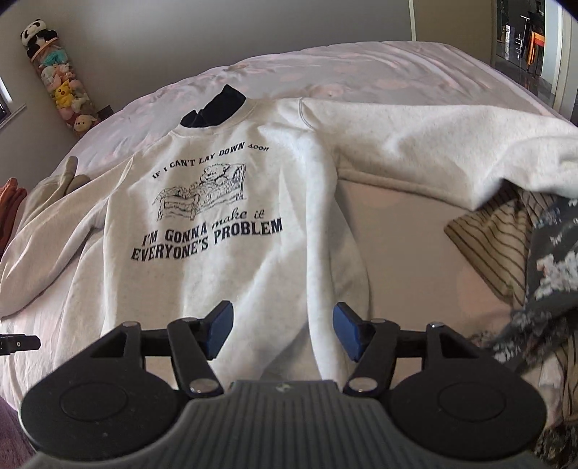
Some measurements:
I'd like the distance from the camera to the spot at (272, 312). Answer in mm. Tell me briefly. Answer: Maybe 249 millimeters.
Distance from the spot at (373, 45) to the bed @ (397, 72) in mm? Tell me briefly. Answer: About 338 millimeters apart.
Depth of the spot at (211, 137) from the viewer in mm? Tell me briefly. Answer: Roughly 468 millimeters.
